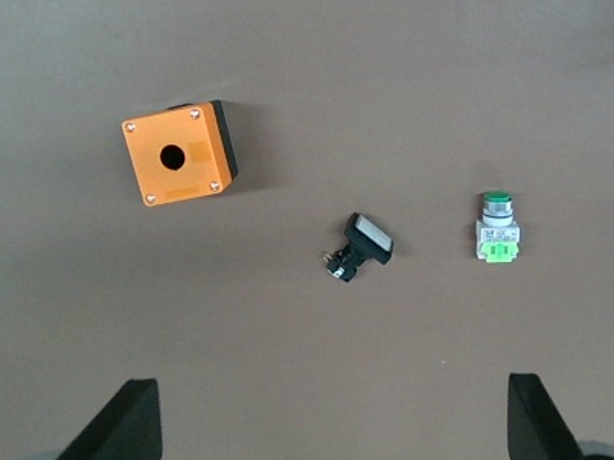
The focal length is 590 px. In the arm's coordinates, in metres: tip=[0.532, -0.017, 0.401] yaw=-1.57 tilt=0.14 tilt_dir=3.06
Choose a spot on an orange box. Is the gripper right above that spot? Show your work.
Orange box: pixel (182, 156)
Spot straight below the gripper: (368, 136)
Offset right in the image ~ -0.162 m
Offset up in the image ~ -0.005 m
Image right, in the arm's axes = (cos(yaw), sin(yaw)) = (cos(-1.57), sin(-1.57)) = (0.001, -1.000)
Image up, in the arm's axes = (-sin(yaw), cos(yaw)) = (1.000, 0.001)
Move = offset right * image right + offset up * image up = -0.162 * (0.001, -1.000) + (-0.005) * (1.000, 0.001) = (-0.005, 0.162) m
Goal = tip + move = (0.532, -0.017) + (-0.005, 0.162) = (0.527, 0.145) m
Distance to move = sqrt((-0.005)**2 + 0.162**2) = 0.162 m
Lined up (within 0.02 m)? 0.162 >= 0.02, so no
